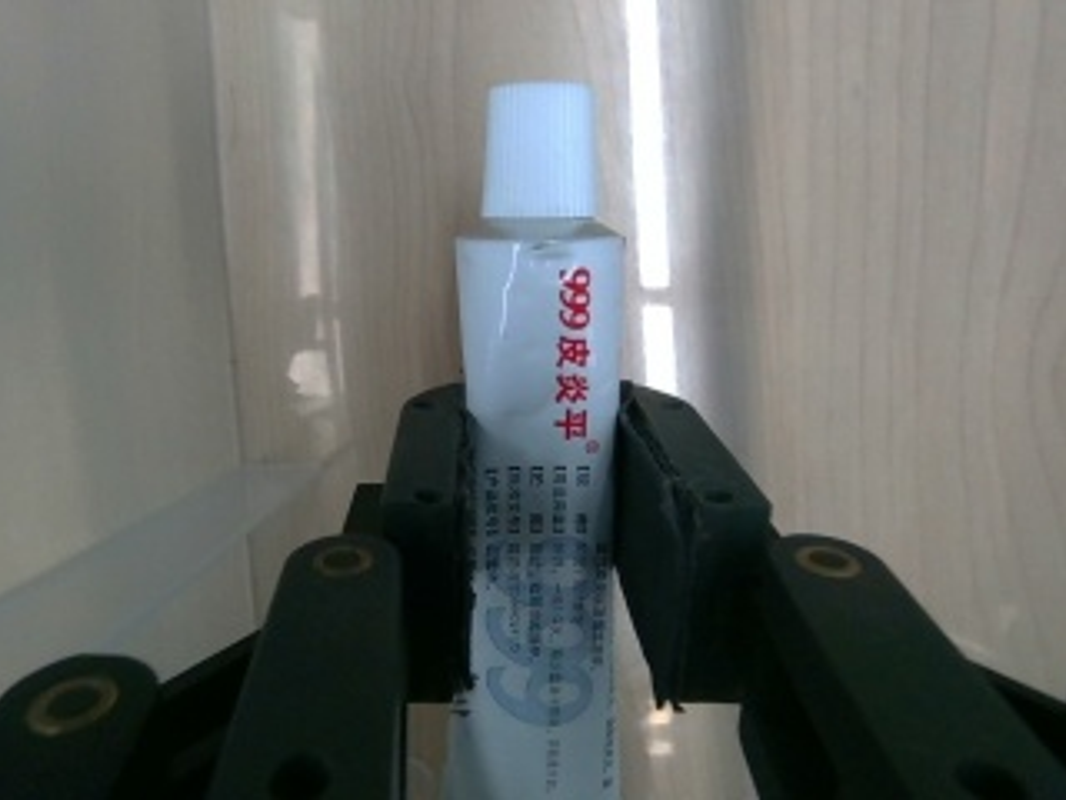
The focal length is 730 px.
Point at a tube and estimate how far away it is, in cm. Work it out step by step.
Location: (541, 258)
Edges: (477, 441), (610, 442)
Apparent size = √((610 − 477)² + (442 − 441)²) = 133 px
Actual size ≈ 1.7 cm
Distance from the camera = focal length × actual size ÷ apparent size = 730 × 1.7 ÷ 133 = 9.3 cm
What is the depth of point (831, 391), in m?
0.13
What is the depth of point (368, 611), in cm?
6.4
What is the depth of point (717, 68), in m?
0.13
